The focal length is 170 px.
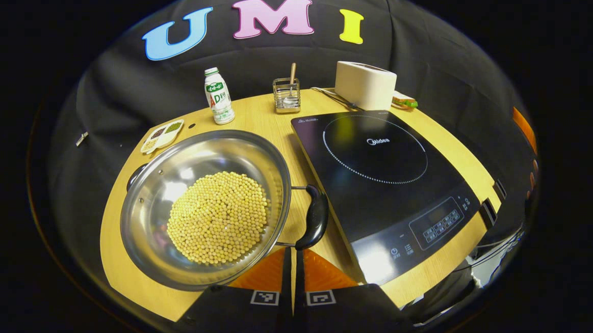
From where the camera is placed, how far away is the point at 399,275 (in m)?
0.109

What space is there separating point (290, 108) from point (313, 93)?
0.740 ft

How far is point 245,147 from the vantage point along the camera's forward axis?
0.266 metres

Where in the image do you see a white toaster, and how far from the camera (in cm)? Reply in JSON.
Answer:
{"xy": [366, 84], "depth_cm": 37.0}

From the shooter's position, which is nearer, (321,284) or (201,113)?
(321,284)

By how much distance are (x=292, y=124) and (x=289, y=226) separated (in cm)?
21.5

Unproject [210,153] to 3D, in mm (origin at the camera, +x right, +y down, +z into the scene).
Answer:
(-162, -31, 278)

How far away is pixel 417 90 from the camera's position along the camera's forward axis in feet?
2.207

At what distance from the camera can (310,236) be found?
124 mm

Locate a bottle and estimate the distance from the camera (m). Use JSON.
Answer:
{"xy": [218, 96], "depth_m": 0.375}

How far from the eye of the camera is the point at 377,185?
0.646ft

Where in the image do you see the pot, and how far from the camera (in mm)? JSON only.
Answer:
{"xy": [171, 171], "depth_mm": 245}

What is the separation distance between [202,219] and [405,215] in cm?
28.3

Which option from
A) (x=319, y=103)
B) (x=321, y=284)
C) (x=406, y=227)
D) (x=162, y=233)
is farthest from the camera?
(x=319, y=103)

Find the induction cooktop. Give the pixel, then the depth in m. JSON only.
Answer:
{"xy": [376, 166], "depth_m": 0.221}

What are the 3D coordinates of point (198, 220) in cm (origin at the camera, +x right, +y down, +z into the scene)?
(-15.2, 9.3, 20.5)

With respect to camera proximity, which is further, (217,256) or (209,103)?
(209,103)

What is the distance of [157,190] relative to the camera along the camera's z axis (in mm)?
219

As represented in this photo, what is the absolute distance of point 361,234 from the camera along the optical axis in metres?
0.151

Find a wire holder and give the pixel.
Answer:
[287, 95]

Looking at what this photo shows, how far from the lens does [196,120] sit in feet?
1.636

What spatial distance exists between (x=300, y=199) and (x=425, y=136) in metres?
0.414
